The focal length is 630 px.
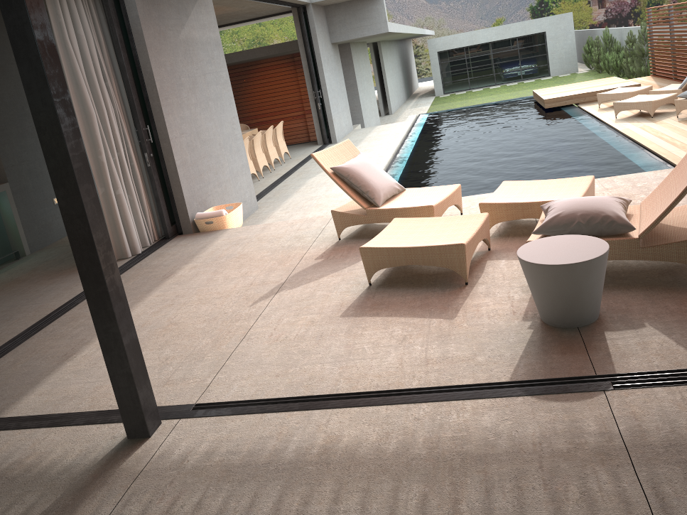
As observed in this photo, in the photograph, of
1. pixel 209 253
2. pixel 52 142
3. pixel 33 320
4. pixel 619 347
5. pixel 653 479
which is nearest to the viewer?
pixel 653 479

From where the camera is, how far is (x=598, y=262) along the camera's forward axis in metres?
3.21

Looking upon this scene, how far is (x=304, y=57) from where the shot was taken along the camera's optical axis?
14.4 metres

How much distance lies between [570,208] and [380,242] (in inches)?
52.2

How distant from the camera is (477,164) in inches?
372

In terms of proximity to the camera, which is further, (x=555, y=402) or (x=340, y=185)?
(x=340, y=185)

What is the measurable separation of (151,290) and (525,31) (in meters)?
27.9

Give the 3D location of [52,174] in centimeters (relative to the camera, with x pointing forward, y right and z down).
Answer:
(273, -127, -36)

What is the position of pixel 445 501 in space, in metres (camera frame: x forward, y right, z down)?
(2.31, 0.36, 0.86)

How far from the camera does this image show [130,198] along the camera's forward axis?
669cm

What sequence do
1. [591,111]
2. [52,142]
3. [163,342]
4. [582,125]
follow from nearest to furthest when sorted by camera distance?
[52,142], [163,342], [582,125], [591,111]

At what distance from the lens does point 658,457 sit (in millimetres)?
2304

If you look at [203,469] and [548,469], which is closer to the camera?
[548,469]

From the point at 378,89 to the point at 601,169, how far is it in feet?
60.7

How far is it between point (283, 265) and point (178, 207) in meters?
2.28

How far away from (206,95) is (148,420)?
18.5 ft

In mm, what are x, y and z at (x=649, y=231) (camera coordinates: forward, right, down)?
(3589, 1756, -148)

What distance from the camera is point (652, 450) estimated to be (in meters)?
2.35

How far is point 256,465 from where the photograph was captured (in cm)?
273

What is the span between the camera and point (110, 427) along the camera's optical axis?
10.7ft

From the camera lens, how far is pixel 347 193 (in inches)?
219

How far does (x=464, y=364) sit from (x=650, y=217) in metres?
1.55

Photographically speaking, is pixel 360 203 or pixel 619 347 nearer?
pixel 619 347
